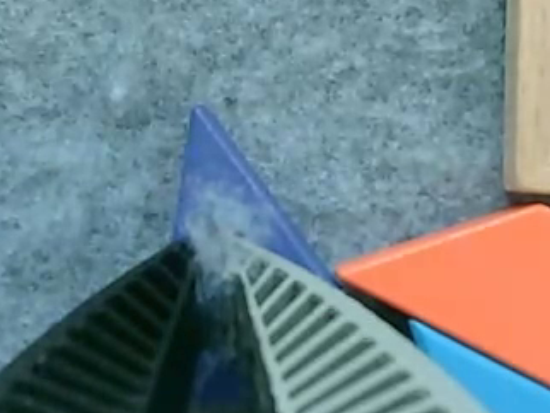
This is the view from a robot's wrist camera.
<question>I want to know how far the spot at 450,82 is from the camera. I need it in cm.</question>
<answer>About 12.9 centimetres.</answer>
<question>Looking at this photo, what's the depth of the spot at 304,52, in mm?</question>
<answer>131 millimetres, roughly.</answer>
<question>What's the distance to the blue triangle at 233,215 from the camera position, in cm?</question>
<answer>12.4 centimetres or so.</answer>
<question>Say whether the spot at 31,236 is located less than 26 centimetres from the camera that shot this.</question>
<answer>Yep</answer>
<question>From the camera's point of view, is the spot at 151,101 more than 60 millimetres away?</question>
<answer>Yep</answer>
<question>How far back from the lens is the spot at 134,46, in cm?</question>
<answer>The camera is 13.2 centimetres from the spot at 134,46.</answer>
